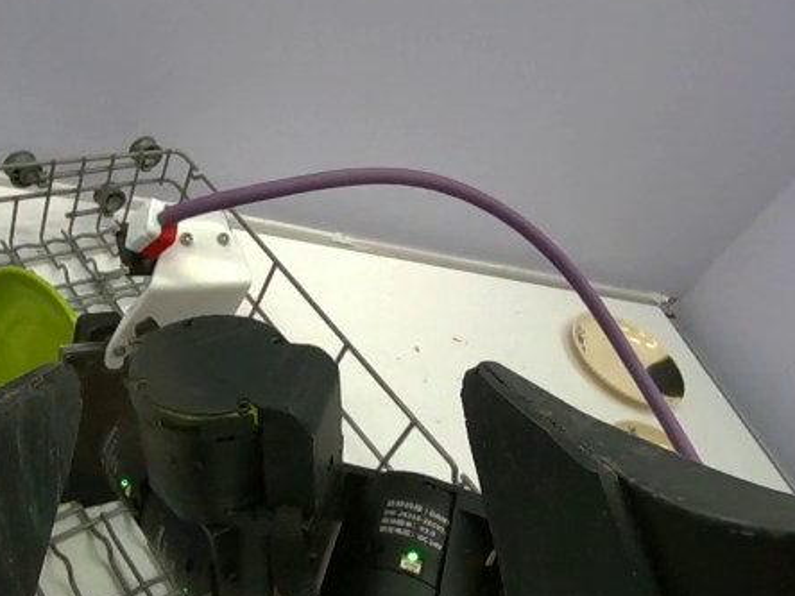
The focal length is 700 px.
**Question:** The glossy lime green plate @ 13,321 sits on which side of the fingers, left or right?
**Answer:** Left.

